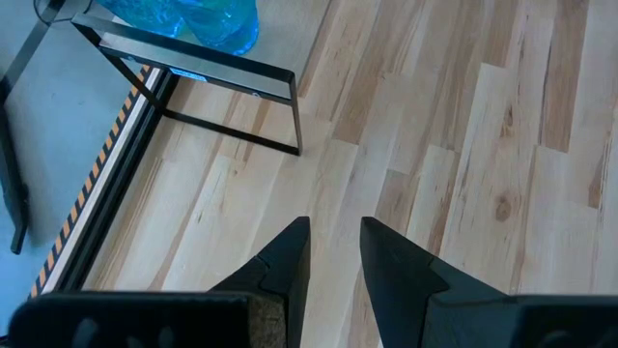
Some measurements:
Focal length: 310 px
[request] From the tips of the fingers, how far is it to the blue vase at <219, 19>?
[reply] 207mm
